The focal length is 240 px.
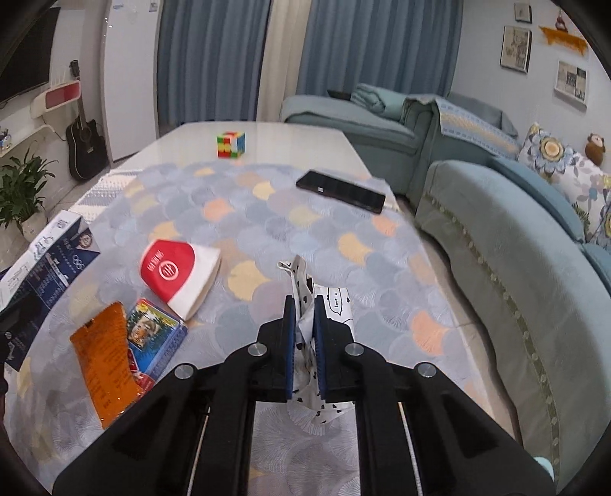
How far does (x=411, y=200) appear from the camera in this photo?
47.49 inches

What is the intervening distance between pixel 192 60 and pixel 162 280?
7.231 ft

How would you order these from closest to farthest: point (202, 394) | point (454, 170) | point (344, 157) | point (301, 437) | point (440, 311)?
point (202, 394) < point (301, 437) < point (440, 311) < point (344, 157) < point (454, 170)

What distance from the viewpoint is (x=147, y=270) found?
0.192m

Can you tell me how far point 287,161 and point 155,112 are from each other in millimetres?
1720

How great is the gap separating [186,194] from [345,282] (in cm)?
29.8

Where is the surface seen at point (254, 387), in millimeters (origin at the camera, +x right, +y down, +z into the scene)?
(-16, 44, 63)

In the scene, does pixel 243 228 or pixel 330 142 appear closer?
pixel 243 228

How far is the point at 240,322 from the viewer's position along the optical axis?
0.697 ft

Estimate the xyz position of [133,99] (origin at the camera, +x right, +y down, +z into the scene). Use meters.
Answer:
(-1.326, -1.148, 1.170)

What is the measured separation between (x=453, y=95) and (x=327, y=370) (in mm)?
2509

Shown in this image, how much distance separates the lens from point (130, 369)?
12.9cm

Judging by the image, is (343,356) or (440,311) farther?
(440,311)

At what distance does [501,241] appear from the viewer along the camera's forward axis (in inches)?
22.95

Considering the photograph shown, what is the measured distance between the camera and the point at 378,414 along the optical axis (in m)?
0.047

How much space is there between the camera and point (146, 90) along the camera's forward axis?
47.50 inches

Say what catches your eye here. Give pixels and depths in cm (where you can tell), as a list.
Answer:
- spotted paper wrapper [301, 282]
- flattened red-and-white cup [179, 271]: 20.9 cm
- patterned cloth [305, 229]: 33.4 cm

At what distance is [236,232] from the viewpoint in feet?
1.023
